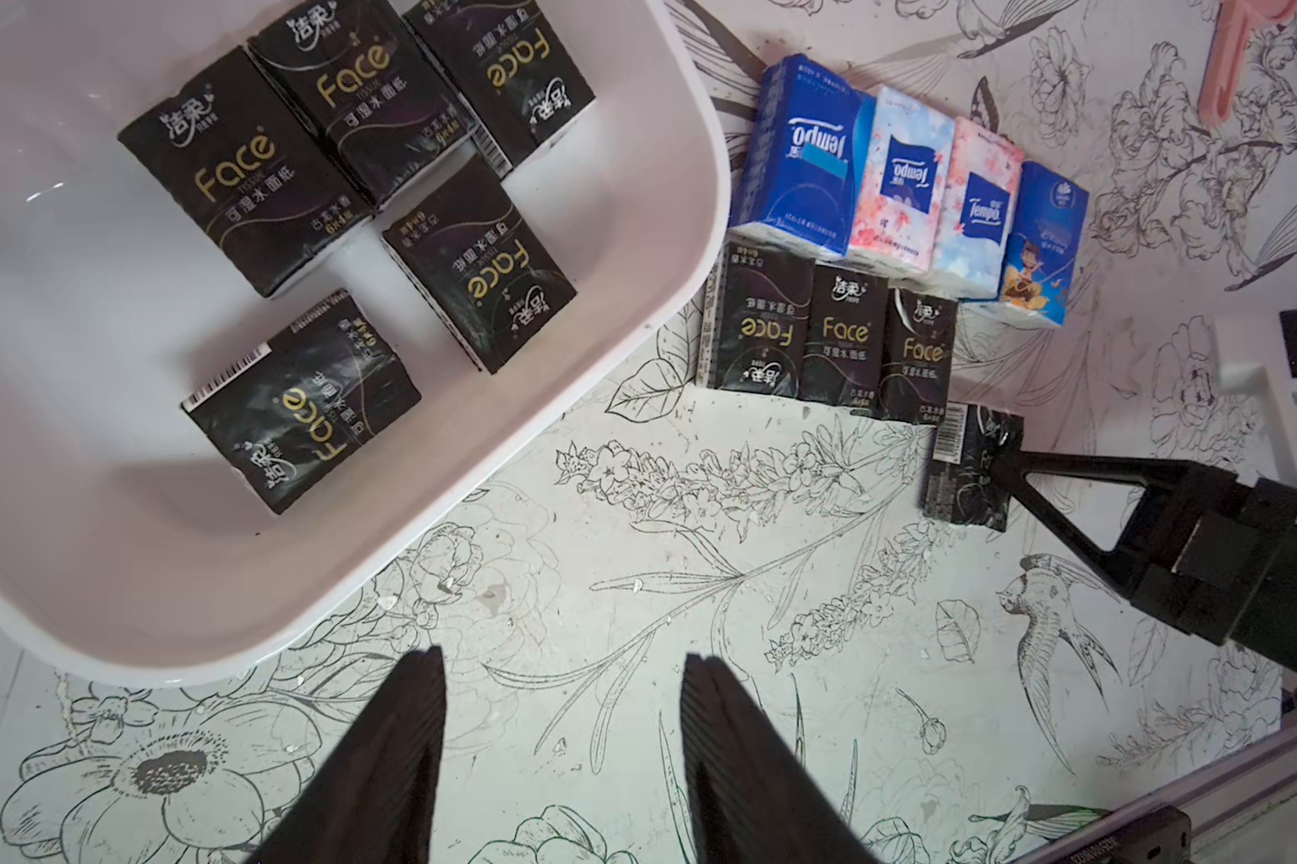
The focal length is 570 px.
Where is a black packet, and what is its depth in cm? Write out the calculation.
Pixel: (224, 146)
Edges: (191, 217), (304, 126)
Apparent span = sqrt((304 - 191)^2 + (217 - 126)^2) = 145 px
True span: about 4.5 cm
Distance = focal length * true span / apparent span = 570 * 4.5 / 145 = 17.7 cm
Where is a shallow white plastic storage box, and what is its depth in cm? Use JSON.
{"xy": [15, 304], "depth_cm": 18.6}
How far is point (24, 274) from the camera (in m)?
0.19
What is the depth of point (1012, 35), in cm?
32.7
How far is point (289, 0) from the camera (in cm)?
19.9
